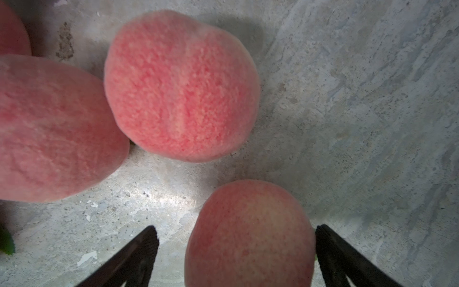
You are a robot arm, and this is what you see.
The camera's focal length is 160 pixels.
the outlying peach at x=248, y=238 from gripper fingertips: 0.025 meters
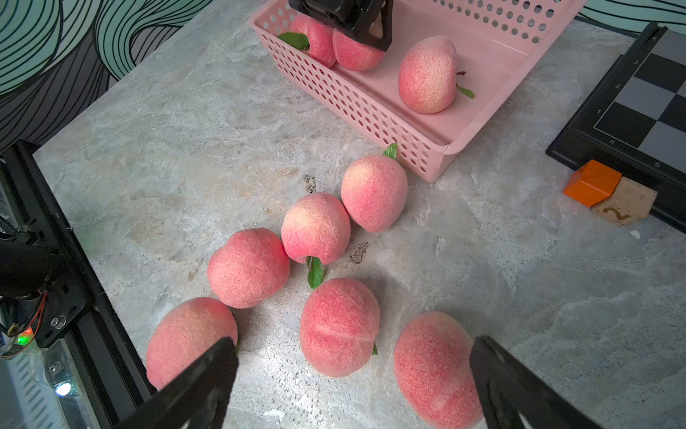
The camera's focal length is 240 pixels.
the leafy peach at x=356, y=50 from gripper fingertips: 0.327 meters
